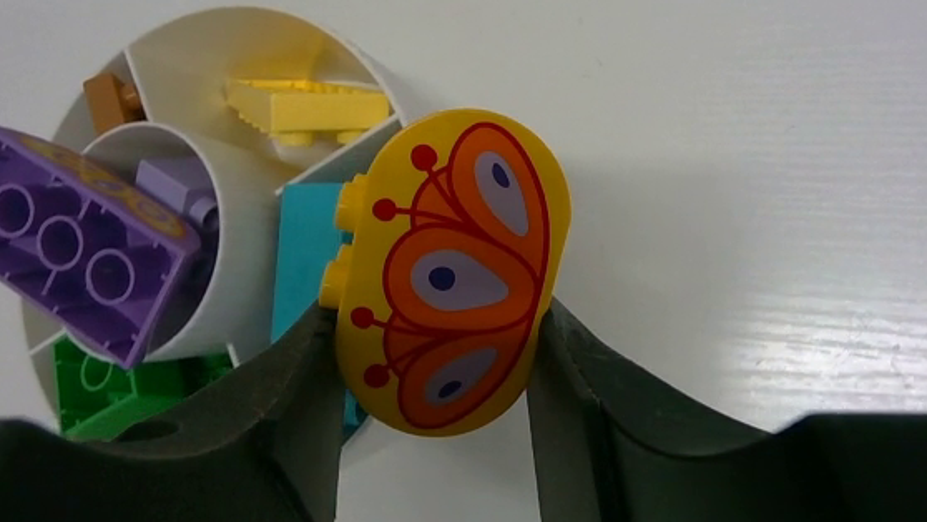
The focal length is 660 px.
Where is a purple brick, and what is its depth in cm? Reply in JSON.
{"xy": [52, 223], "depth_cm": 15.8}
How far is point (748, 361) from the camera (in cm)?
21.8
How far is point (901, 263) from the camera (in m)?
0.206
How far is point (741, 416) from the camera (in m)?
0.216
